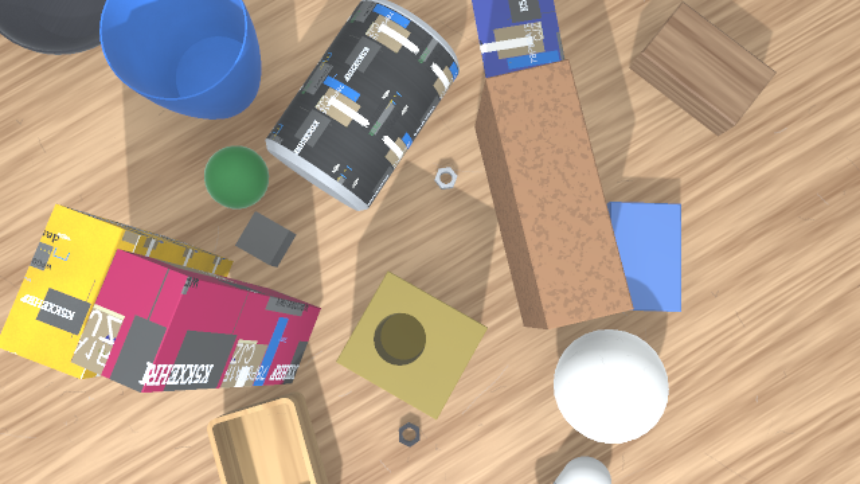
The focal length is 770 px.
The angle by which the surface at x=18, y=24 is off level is 47 deg.
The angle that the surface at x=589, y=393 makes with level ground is 34 deg.
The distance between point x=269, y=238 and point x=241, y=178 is 4.1 centimetres.
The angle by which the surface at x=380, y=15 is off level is 22 deg.
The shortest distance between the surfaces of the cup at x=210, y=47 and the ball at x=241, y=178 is 1.9 centimetres.
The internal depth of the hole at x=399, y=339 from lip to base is 5.8 centimetres.
